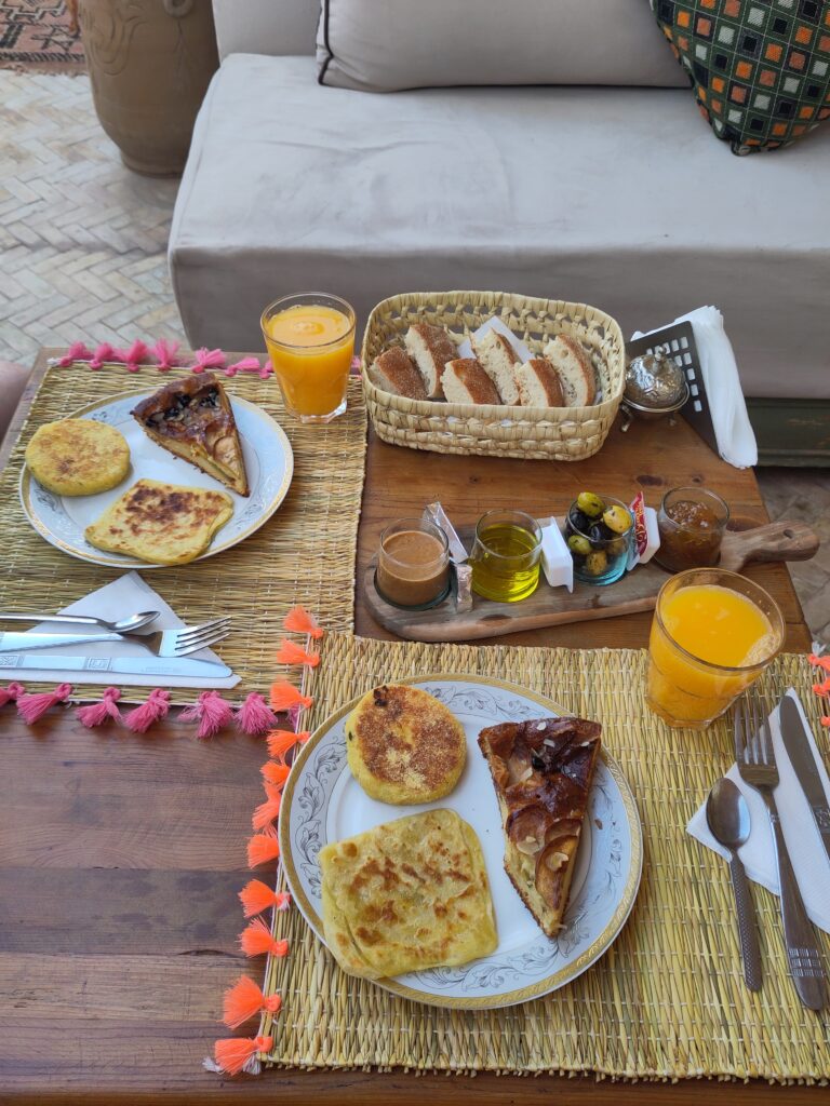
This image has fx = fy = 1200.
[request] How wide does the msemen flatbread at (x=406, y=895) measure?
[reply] roughly 0.115 meters
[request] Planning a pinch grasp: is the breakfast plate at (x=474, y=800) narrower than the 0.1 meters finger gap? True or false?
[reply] false
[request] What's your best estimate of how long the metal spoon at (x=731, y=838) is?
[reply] roughly 0.155 meters
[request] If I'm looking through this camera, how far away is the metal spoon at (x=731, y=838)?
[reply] roughly 0.872 meters
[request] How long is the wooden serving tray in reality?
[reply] roughly 0.374 meters
